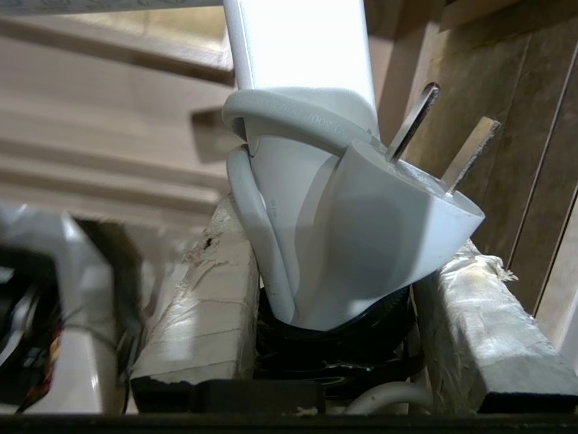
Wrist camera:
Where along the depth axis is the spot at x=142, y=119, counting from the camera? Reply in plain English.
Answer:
The spot at x=142, y=119 sits 23.4 inches from the camera.
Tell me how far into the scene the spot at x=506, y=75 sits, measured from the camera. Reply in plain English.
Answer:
The spot at x=506, y=75 has a depth from the camera of 19.7 inches.
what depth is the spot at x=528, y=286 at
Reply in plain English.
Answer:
Measured from the camera, the spot at x=528, y=286 is 16.9 inches away.
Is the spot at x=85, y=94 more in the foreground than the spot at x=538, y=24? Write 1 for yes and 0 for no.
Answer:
0
